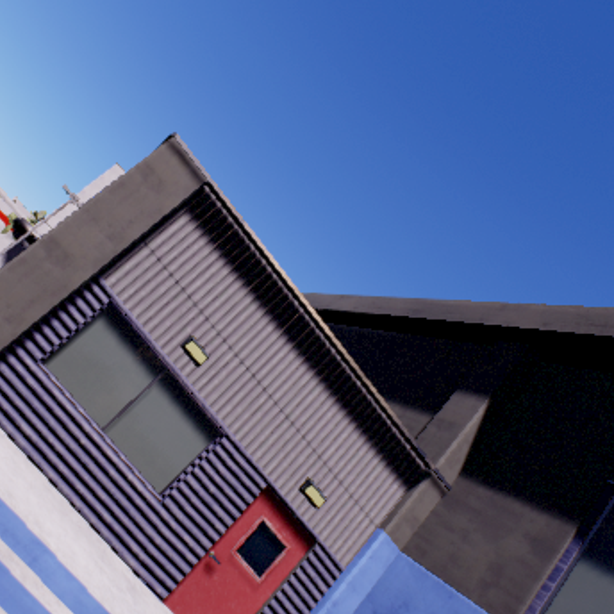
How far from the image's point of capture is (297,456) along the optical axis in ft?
35.5

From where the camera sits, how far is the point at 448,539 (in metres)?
11.3

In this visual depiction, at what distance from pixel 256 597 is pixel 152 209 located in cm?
691

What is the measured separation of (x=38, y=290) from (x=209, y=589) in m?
5.82

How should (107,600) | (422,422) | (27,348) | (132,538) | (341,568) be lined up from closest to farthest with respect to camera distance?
1. (107,600)
2. (27,348)
3. (132,538)
4. (341,568)
5. (422,422)

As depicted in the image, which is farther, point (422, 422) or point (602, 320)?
point (422, 422)

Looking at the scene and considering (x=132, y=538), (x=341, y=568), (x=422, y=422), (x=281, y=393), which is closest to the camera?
(x=132, y=538)

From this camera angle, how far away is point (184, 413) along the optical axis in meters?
9.91

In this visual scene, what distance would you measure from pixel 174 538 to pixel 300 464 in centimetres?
251

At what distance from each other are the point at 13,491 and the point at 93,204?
429 cm

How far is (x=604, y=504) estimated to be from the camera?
1021 cm

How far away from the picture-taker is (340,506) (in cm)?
1129

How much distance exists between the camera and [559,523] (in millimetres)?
10301

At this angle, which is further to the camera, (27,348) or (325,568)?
(325,568)

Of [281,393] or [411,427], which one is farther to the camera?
[411,427]

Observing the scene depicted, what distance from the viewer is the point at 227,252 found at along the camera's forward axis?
9997 millimetres

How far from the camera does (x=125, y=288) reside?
361 inches

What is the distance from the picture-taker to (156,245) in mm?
9376

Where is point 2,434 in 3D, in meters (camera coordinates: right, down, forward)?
(-4.53, 1.86, 8.23)

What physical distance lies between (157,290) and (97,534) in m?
3.90

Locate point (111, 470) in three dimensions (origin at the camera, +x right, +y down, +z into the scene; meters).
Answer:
(-3.19, 2.56, 9.24)

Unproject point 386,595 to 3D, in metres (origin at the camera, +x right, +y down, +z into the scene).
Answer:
(1.24, 4.91, 11.13)

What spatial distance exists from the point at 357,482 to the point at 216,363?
3.62 m
